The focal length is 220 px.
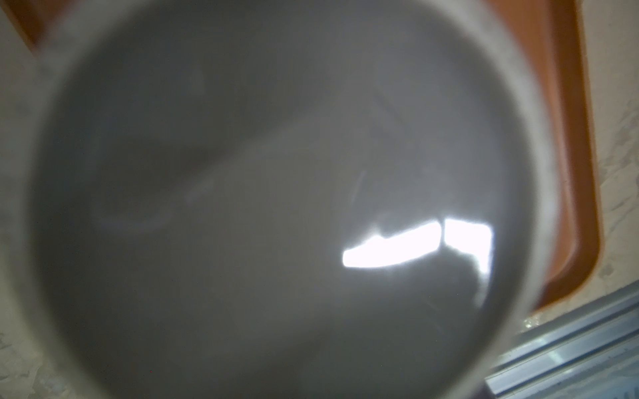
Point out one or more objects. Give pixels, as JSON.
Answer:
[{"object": "grey mug", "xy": [276, 173]}]

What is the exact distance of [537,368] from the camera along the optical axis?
0.207m

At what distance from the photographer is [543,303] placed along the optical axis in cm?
17.3

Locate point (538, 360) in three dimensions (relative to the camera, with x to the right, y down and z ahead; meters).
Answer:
(0.213, 0.144, 0.205)

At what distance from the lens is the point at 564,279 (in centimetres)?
17.5

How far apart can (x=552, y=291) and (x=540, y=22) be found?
0.590ft

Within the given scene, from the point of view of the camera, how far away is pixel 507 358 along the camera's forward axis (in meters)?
0.202

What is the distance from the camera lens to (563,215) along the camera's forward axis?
0.546ft

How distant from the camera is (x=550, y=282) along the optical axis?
0.178 metres

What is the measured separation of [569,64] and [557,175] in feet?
0.224

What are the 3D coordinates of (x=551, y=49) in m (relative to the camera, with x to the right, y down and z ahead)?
(0.151, -0.082, 0.138)

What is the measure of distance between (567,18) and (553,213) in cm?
11.9

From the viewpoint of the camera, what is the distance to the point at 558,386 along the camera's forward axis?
0.212 metres

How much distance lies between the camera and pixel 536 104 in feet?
0.480

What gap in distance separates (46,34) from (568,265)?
373mm
